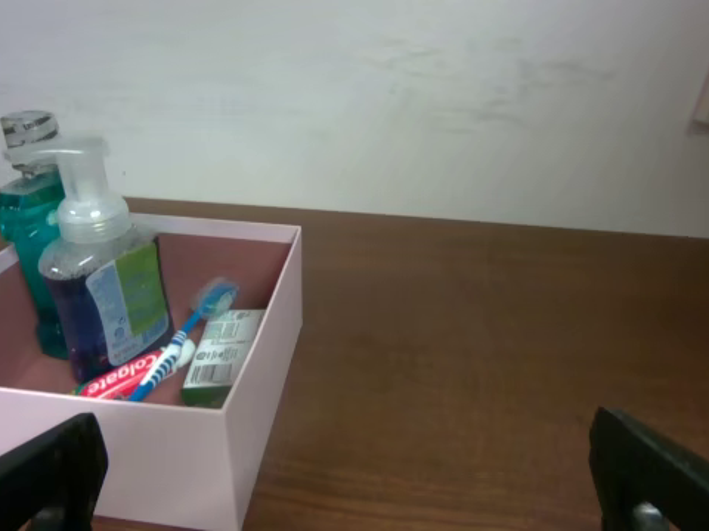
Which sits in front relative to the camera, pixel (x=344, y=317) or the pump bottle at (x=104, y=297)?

The pump bottle at (x=104, y=297).

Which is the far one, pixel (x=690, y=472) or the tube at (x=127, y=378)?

The tube at (x=127, y=378).

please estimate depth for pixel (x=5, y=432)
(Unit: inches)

8.7 inches.

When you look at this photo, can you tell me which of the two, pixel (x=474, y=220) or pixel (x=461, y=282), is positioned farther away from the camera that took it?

Pixel (x=474, y=220).

